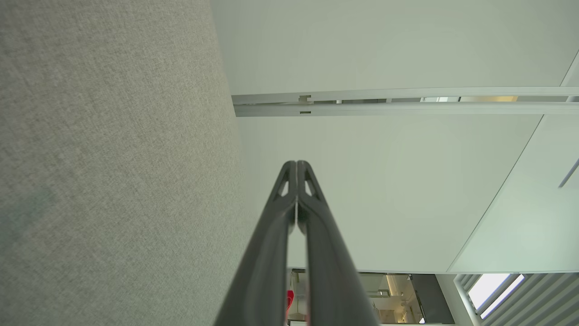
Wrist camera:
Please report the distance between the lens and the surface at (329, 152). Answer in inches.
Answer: Around 30.6 inches.
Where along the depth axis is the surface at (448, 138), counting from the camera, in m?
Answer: I'd estimate 0.736 metres.
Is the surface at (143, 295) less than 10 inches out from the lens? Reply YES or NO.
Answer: YES
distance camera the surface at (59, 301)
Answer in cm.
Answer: 11.8 centimetres.
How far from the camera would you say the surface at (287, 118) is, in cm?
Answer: I'd estimate 71.8 centimetres.
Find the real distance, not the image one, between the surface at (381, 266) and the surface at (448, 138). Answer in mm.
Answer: Approximately 757 millimetres.
